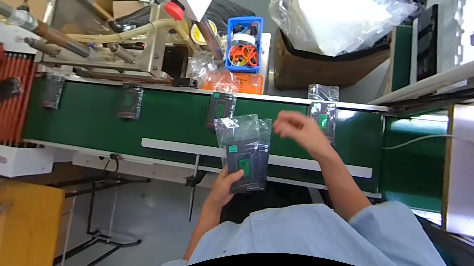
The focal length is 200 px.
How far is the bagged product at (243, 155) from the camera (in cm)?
47.4
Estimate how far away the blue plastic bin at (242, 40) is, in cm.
79.8
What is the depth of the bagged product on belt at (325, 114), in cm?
68.2
